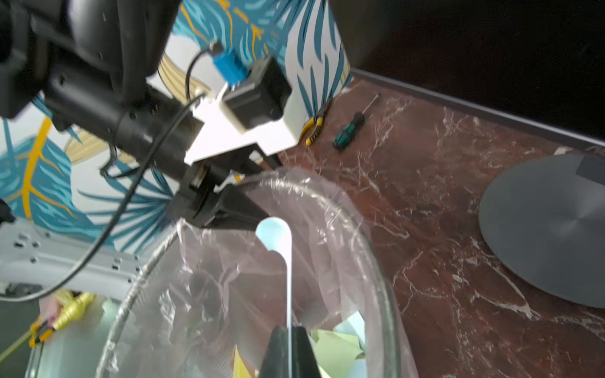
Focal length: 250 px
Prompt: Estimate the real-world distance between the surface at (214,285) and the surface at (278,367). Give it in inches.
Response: 8.9 inches

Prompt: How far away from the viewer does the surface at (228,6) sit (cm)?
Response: 53.6 centimetres

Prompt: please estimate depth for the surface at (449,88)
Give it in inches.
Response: 11.8 inches

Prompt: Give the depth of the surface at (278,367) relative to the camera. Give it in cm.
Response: 7.1 centimetres

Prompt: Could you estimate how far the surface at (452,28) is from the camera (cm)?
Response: 24.8 centimetres

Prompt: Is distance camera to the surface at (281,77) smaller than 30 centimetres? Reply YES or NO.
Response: YES

